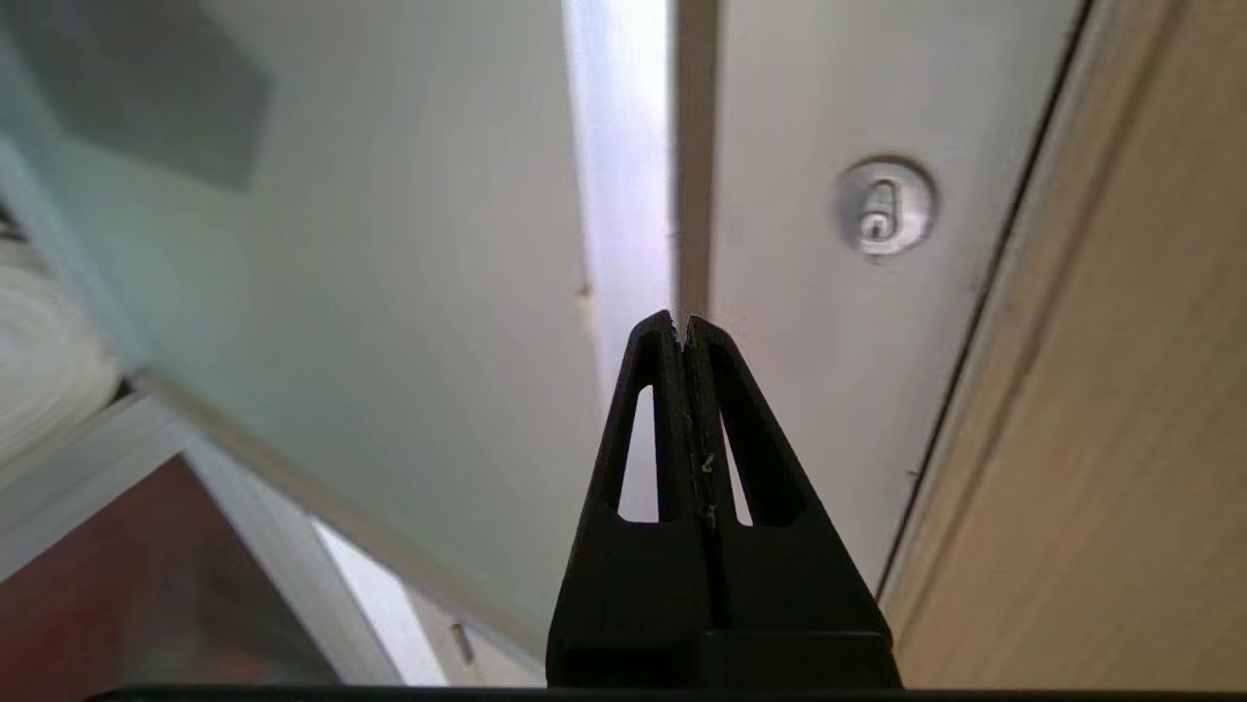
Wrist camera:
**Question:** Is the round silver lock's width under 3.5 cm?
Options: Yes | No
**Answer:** No

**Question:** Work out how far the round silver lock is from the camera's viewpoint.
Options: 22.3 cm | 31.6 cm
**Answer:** 31.6 cm

